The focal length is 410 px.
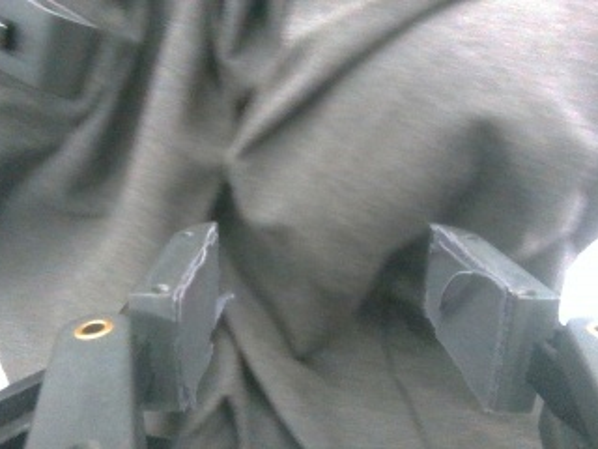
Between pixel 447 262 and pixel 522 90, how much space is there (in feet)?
0.15

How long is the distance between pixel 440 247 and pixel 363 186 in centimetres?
2.6

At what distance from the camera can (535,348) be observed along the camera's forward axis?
0.236 ft

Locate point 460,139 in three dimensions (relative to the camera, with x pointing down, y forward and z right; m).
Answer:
(-0.021, 0.100, 0.039)

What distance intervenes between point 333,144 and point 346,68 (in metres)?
0.02

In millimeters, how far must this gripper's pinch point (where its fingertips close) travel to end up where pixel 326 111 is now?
38

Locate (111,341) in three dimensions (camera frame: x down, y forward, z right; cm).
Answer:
(1.8, 6.1, -2.9)

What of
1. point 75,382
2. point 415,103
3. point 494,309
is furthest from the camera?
point 415,103

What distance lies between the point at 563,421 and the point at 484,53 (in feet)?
0.27

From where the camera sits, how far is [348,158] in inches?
4.34

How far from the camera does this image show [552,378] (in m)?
0.07

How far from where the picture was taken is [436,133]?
0.327 feet

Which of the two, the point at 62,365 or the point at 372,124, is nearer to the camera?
the point at 62,365

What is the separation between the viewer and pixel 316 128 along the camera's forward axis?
114 mm

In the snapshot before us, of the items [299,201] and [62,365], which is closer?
[62,365]

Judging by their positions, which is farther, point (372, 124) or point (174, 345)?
point (372, 124)

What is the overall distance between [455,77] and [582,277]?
0.548 ft

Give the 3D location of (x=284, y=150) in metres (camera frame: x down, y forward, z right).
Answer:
(-0.022, 0.120, -0.004)

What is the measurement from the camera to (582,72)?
0.10m

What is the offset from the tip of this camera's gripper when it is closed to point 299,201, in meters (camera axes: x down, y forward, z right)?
(-0.013, 0.004, -0.005)

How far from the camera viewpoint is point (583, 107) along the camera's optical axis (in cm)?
10.1

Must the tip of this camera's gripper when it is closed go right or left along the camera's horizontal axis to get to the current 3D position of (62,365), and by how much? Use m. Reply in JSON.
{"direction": "left", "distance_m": 0.038}

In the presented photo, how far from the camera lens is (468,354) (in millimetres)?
84

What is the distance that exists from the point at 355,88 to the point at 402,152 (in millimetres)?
22

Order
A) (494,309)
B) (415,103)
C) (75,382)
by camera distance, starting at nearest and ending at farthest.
(75,382), (494,309), (415,103)

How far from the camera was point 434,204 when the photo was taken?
112mm
